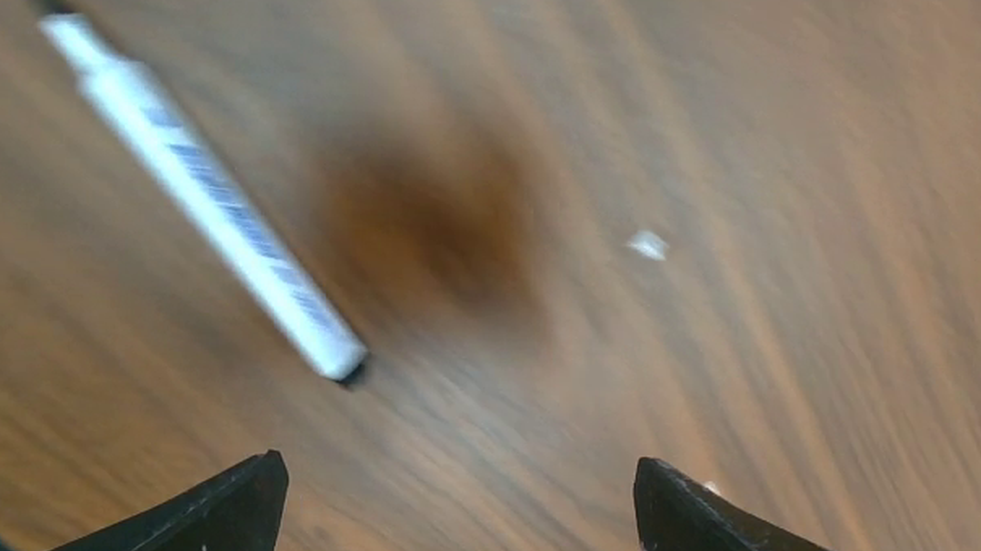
Lateral offset, tool tip to the pen? Round it. Tell me briefly. Answer: Maybe 0.08 metres left.
Quick check: fingertips to the pen, along the approach axis, how far? Round it. Tell me briefly. Answer: The pen: 0.06 metres.
